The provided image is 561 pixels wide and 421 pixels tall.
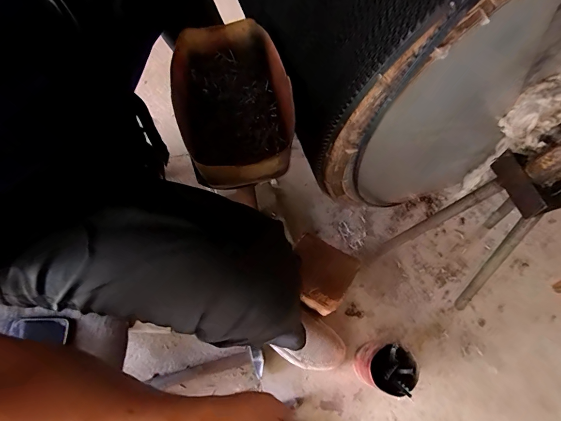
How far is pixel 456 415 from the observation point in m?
0.69

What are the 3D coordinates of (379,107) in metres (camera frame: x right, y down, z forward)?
(0.093, -0.097, 0.326)

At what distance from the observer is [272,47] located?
1.401ft

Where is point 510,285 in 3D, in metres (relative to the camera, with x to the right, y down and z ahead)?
(0.509, 0.167, 0.764)

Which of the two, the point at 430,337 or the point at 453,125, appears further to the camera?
the point at 430,337

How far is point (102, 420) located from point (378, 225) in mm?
650

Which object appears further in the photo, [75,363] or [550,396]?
[550,396]

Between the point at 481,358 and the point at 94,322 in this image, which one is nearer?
the point at 94,322

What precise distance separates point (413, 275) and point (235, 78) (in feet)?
1.89

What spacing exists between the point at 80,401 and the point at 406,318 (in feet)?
2.04

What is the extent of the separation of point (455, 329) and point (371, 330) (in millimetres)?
180

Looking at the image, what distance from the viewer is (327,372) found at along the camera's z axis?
2.331 feet

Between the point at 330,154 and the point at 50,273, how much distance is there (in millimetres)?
332

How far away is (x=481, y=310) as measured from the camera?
2.446 feet

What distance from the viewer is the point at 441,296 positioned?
760 mm

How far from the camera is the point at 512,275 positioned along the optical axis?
776 millimetres

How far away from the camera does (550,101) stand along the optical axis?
1.364 feet

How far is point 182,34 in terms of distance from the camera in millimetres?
430

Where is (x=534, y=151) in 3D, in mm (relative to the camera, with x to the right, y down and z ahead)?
(314, -73, 428)

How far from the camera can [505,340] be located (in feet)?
2.40

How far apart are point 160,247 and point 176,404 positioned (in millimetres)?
173

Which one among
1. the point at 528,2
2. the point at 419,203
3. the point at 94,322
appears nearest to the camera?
the point at 528,2

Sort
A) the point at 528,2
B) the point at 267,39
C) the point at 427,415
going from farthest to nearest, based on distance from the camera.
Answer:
the point at 427,415
the point at 267,39
the point at 528,2
